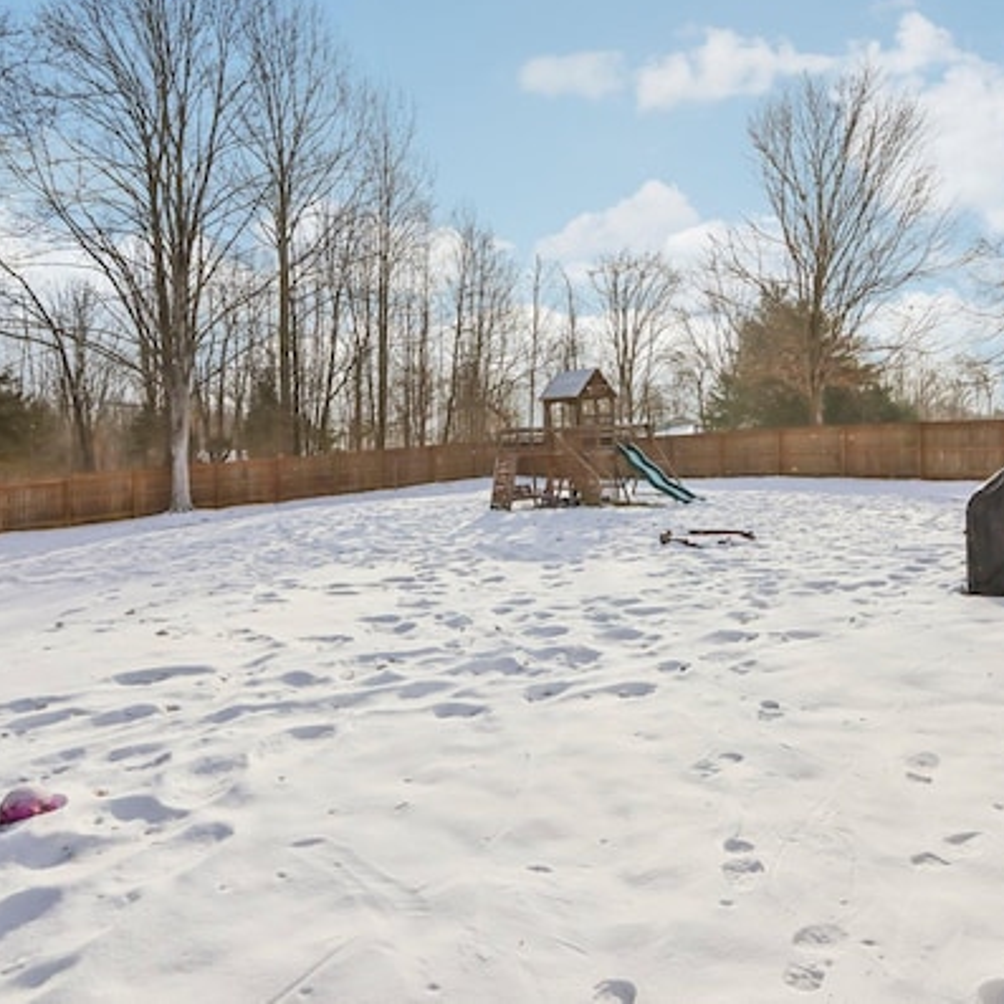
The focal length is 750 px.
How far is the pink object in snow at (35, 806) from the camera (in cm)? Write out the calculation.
Opposite edges: (0, 819), (66, 796)
Real size: about 27.2 cm
Size in the image = sqrt((66 - 0)^2 + (819 - 796)^2) = 70 px
Depth = focal length * real size / size in the image = 750 * 27.2 / 70 = 291.4 cm
